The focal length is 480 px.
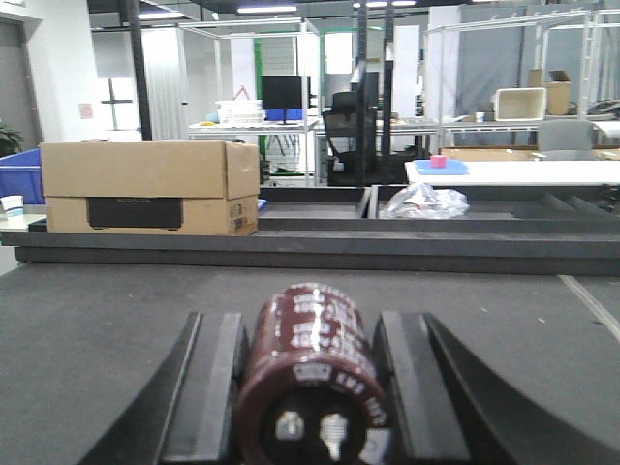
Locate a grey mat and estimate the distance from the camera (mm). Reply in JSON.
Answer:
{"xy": [98, 321], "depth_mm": 856}

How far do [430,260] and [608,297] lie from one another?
316 mm

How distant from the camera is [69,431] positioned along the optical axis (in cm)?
58.9

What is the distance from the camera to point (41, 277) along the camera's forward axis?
1.060 m

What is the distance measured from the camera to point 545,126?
2.698 m

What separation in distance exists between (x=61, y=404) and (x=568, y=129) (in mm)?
2760

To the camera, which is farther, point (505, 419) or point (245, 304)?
point (245, 304)

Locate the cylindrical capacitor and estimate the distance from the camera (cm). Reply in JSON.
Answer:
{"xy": [310, 379], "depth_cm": 8.8}

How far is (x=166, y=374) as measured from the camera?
0.088 m

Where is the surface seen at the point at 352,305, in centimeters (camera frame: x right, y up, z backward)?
(1.1, -2.2, -11.8)

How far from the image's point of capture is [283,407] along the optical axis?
0.088 meters

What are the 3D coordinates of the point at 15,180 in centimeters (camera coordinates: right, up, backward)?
(-99.6, 12.3, -164.0)

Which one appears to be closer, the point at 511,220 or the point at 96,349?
the point at 96,349

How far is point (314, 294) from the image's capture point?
114mm

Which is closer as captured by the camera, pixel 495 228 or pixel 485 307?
pixel 485 307

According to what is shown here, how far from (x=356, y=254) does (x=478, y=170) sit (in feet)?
4.076

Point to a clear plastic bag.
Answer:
(426,201)

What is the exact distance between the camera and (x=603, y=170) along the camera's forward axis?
1.912 meters

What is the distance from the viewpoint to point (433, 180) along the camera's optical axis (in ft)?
6.121

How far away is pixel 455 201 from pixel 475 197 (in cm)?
29.3
